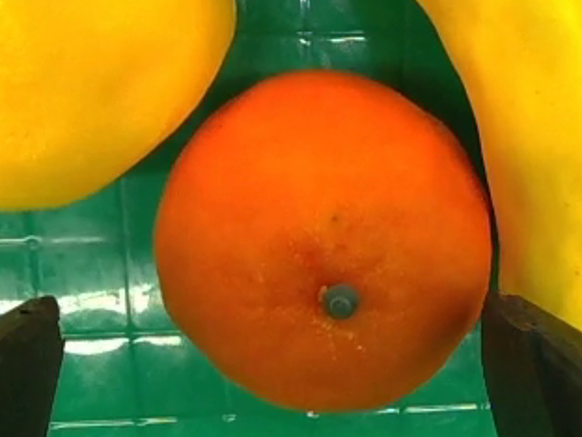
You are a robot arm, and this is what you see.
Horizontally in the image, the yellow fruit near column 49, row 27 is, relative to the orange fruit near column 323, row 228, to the left.
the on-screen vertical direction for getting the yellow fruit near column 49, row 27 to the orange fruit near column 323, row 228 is down
